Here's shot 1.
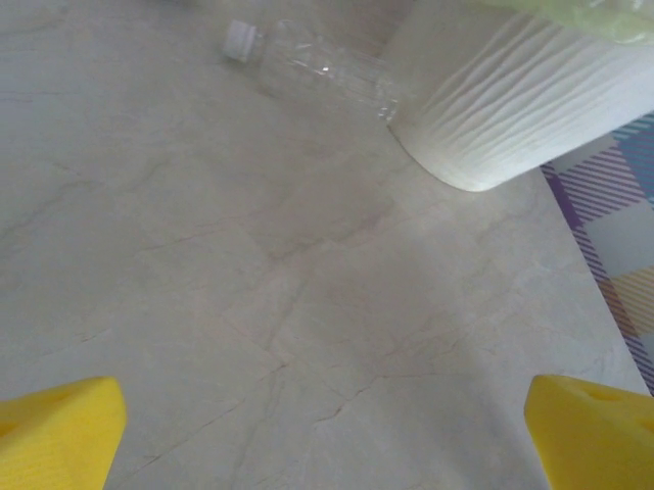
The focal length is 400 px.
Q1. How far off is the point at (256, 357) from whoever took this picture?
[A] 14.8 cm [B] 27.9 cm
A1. B

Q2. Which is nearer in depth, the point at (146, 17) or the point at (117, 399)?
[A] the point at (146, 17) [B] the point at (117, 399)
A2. B

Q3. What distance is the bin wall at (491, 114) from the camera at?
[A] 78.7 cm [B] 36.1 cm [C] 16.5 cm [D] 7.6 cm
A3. B

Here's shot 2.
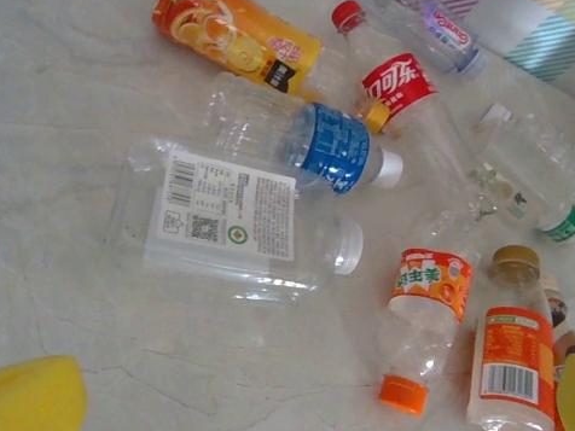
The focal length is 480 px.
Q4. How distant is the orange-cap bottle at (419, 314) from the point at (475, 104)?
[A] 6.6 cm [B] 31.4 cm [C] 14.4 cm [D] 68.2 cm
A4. B

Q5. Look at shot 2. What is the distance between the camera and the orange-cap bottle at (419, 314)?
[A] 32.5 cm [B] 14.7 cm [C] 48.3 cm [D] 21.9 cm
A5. A

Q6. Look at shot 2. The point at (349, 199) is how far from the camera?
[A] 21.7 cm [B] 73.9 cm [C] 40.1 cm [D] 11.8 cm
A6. C

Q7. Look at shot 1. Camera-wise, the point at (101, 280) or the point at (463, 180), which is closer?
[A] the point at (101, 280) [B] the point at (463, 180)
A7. A

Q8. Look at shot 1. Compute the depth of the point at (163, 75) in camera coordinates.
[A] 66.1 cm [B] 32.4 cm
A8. B

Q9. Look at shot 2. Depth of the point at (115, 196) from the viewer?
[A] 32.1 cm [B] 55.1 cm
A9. A

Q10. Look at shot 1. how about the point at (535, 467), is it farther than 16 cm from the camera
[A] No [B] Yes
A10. B

